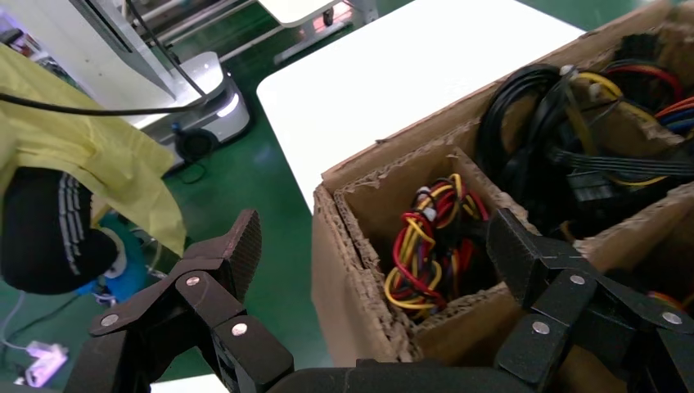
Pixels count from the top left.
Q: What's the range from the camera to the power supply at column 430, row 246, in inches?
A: 6.7 in.
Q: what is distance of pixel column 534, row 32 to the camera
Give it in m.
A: 0.663 m.
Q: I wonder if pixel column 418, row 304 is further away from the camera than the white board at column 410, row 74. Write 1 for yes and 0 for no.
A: 0
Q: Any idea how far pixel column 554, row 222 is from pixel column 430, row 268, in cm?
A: 10.6 cm.
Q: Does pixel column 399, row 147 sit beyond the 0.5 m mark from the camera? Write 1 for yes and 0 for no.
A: 0
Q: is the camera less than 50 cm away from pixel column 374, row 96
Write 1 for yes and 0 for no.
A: 0
